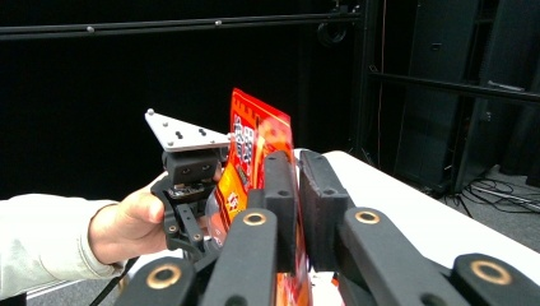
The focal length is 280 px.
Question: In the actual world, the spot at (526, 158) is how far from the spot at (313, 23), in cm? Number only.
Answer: 160.0

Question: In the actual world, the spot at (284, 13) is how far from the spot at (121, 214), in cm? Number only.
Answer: 132.1

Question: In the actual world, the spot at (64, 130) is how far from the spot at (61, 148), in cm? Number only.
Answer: 7.4

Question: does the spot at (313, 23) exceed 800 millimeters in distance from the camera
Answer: Yes.

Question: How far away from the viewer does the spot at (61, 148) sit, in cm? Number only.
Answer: 107.9

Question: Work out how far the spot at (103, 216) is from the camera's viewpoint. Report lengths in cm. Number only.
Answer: 30.2

